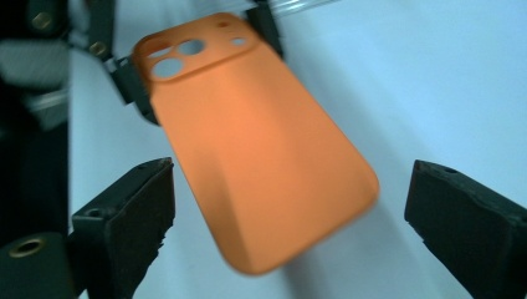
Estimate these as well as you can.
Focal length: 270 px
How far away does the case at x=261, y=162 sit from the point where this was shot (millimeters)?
about 119 millimeters
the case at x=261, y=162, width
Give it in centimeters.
about 7.2 centimeters
